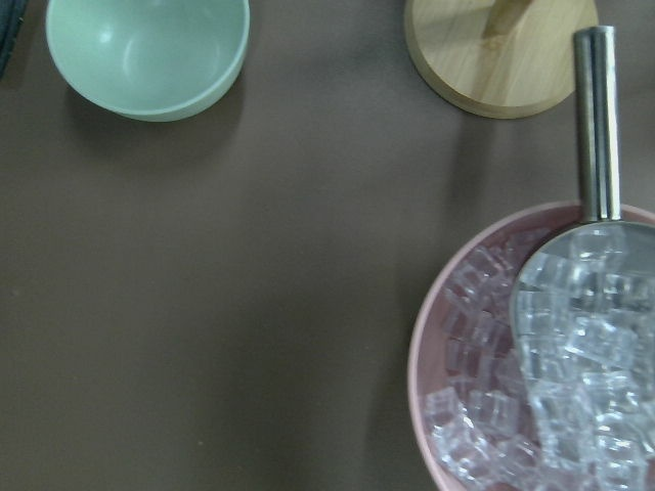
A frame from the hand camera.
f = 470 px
Prompt: How far off is the point at (260, 429) from whoever took this picture? (in centimeters) Answer in a sentence.
Response: Relative to the camera, the point at (260, 429) sits at a depth of 34 cm.

Prompt: Looking at this photo, what's the depth of the point at (293, 394)? (in centimeters) Answer in a sentence.
Response: Measured from the camera, the point at (293, 394) is 34 cm away.

Prompt: which one is more distant the point at (580, 420) or the point at (103, 100)
Answer in a sentence.
Response: Looking at the point at (580, 420) and the point at (103, 100), the one further back is the point at (103, 100).

Prompt: what's the real distance the point at (103, 100) to the point at (401, 53)
(in centimeters) Answer in a sentence.
Response: The straight-line distance between the point at (103, 100) and the point at (401, 53) is 22 cm.

